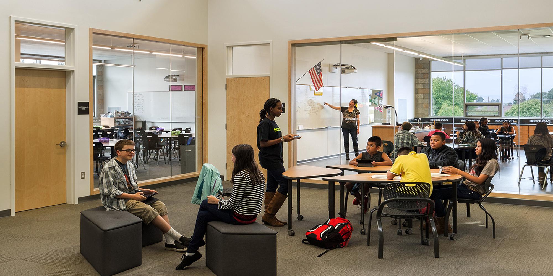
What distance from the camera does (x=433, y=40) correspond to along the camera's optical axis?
8.04m

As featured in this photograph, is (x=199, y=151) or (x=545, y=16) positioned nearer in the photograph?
(x=545, y=16)

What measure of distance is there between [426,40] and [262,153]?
3.91 meters

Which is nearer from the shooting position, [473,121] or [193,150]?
[473,121]

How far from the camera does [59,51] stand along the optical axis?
24.6ft

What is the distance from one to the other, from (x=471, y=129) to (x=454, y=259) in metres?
3.70

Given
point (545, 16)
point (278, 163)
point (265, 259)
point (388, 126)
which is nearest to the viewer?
point (265, 259)

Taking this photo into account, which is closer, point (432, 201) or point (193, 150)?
point (432, 201)

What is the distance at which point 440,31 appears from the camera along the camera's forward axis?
312 inches

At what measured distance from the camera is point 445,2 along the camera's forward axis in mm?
7840

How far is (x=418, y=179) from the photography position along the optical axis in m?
4.84

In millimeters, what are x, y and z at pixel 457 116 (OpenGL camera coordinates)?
(3046, 361, -7926)

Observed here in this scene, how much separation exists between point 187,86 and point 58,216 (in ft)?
12.7

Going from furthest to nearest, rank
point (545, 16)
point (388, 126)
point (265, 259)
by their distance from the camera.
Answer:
1. point (388, 126)
2. point (545, 16)
3. point (265, 259)

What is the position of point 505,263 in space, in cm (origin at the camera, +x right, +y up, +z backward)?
(225, -124, -463)

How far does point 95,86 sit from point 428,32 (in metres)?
5.70

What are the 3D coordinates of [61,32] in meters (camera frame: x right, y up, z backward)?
(-3.42, 1.68, -7.49)

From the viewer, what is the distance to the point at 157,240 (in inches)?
212

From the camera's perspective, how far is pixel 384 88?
8625mm

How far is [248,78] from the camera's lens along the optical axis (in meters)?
9.66

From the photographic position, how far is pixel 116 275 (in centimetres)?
432

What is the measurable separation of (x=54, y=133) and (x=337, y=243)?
500cm

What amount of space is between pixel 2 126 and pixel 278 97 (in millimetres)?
4840
